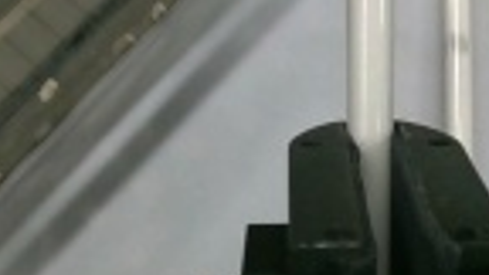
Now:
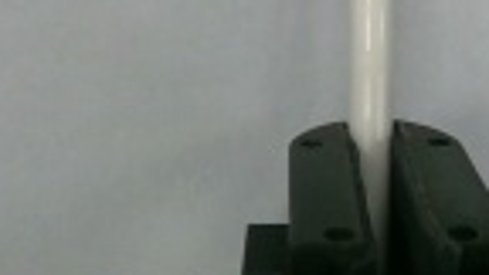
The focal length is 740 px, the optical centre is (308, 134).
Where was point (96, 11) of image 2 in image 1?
out of view
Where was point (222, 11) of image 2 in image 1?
out of view
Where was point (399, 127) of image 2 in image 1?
on the gripper
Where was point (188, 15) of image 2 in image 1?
out of view
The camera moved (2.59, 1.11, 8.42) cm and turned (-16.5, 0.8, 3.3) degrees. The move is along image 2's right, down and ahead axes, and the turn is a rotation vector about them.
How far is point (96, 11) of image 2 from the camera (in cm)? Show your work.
Same point in image 1: out of view, so can't triangulate
Estimated depth ≈ 11.5 cm
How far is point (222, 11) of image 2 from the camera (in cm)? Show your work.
Same point in image 1: out of view, so can't triangulate
Estimated depth ≈ 11.5 cm
